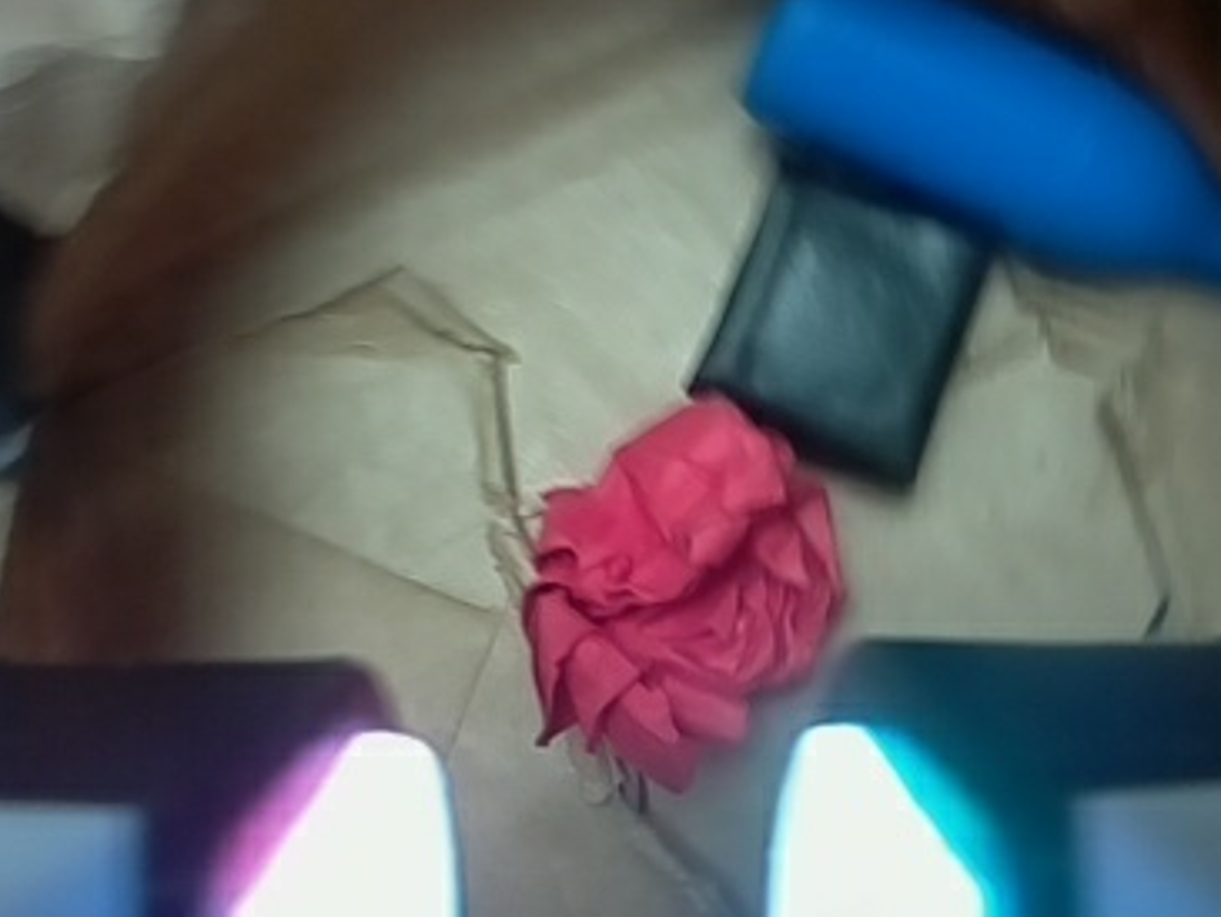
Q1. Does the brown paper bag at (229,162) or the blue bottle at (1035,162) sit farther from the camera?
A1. the brown paper bag

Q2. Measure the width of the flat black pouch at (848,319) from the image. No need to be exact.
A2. roughly 4 cm

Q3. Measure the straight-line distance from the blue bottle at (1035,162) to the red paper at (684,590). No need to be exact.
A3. roughly 9 cm

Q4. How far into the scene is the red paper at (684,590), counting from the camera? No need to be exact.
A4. roughly 18 cm

